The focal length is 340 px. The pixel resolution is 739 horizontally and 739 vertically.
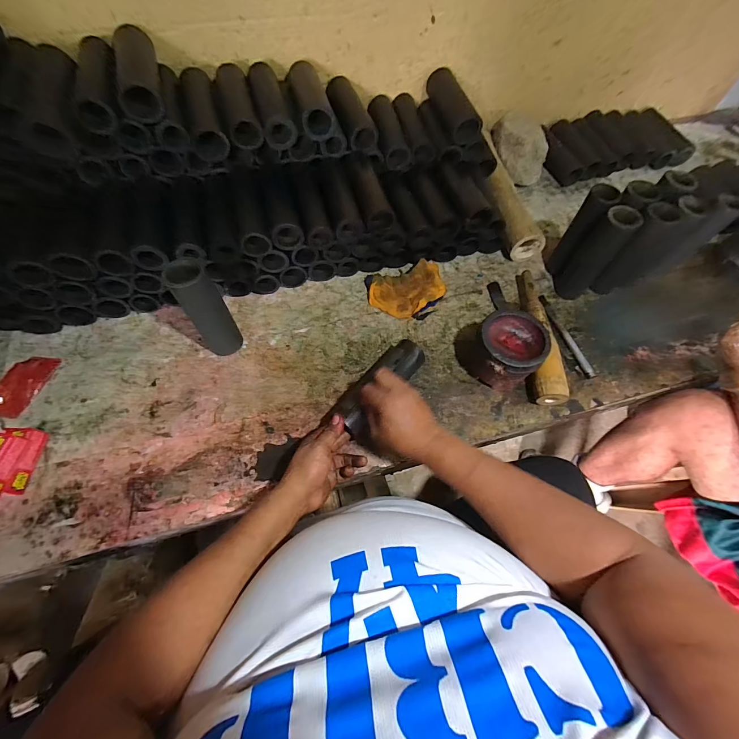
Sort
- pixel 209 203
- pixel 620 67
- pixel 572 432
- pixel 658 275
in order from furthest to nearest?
pixel 572 432, pixel 620 67, pixel 658 275, pixel 209 203

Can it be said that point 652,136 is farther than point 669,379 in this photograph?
Yes

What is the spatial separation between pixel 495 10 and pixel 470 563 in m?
0.991

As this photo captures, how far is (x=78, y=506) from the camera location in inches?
18.87

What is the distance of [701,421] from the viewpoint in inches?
21.99

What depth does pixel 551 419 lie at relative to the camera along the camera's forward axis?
1.894 ft

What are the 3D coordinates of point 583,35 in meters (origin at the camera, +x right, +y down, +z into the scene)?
(0.484, -0.754, 0.771)

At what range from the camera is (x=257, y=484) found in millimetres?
507

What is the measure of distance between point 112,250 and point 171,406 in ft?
0.854

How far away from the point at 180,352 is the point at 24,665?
445 millimetres

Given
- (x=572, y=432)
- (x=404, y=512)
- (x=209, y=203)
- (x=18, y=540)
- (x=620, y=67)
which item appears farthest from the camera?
(x=572, y=432)

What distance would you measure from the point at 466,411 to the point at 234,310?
0.471 meters

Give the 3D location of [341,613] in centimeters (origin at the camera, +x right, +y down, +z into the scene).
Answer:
(-2.3, 19.8, 27.7)

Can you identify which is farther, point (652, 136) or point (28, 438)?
point (652, 136)

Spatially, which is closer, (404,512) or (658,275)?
(404,512)

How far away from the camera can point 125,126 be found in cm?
52.7

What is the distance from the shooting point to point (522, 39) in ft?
2.445

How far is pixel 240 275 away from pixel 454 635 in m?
0.612

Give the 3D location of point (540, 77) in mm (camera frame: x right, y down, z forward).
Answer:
(408, -699, 816)

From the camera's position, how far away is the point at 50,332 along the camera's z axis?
2.030 ft

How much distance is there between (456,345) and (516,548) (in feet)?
1.177

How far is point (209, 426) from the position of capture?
1.777 feet

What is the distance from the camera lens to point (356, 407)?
50.9 cm
